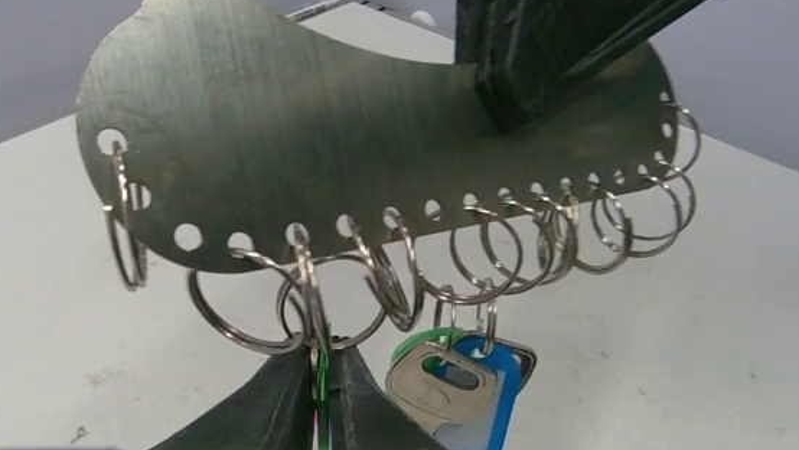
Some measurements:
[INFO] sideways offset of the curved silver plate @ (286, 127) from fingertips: Left 0.2 inches.
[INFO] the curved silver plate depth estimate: 4.1 inches.
